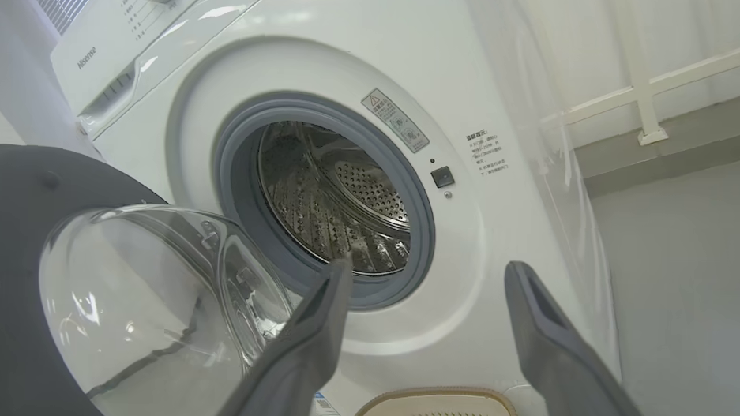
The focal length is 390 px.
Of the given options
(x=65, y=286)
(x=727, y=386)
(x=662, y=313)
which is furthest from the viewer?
(x=662, y=313)

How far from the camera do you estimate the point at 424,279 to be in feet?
1.692

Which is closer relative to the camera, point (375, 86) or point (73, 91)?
point (375, 86)

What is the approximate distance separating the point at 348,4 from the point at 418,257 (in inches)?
11.65

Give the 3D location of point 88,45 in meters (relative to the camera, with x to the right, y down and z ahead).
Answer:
(-0.357, -0.206, 0.519)

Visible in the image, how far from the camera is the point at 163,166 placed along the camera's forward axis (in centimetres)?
57.6

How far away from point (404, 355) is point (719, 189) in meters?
0.872

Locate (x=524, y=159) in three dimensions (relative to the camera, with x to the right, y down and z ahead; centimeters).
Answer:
(14.8, -4.6, 35.9)

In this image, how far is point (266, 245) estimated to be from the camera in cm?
61.9

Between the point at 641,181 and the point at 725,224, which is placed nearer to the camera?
the point at 725,224

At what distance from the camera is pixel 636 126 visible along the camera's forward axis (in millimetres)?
1051

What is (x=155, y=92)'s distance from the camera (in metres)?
0.508

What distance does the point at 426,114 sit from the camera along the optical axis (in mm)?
386

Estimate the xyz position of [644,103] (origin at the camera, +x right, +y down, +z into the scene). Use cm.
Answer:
(75.2, -28.9, 97.6)

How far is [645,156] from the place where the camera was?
994mm

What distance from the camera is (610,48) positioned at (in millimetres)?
973

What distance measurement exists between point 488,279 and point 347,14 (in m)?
0.321

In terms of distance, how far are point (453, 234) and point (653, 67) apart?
3.163ft

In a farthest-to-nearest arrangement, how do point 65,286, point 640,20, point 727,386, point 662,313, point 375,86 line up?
point 640,20, point 662,313, point 727,386, point 375,86, point 65,286

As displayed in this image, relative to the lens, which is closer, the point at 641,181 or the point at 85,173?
the point at 85,173

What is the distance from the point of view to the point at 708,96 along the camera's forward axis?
3.327ft

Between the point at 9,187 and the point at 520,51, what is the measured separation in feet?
1.736

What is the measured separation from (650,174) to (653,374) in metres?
0.663
